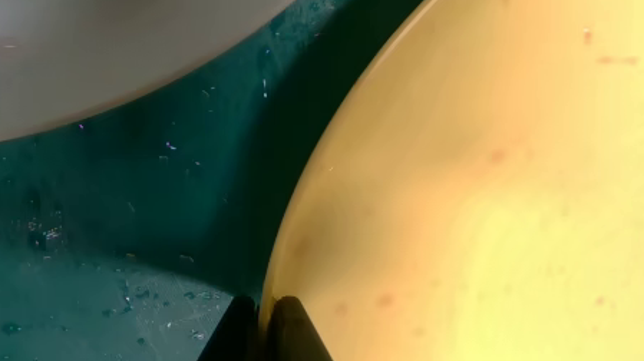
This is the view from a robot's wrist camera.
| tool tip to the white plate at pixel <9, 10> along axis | 1.1 centimetres |
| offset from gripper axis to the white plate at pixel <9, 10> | left: 4.3 centimetres and up: 6.0 centimetres |
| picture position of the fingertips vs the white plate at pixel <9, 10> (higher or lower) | lower |
